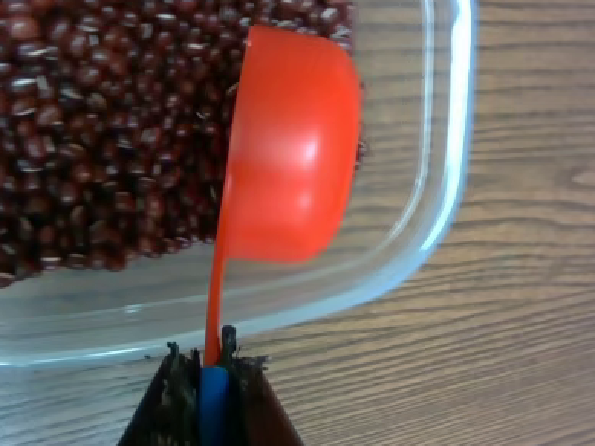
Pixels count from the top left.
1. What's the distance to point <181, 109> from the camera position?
About 5.6 in from the camera.
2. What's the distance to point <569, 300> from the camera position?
About 11.9 in from the camera.
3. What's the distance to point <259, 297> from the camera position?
About 8.4 in from the camera.
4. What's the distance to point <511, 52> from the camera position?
About 9.5 in from the camera.
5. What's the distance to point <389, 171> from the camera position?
About 9.0 in from the camera.
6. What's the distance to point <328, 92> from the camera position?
About 4.6 in from the camera.
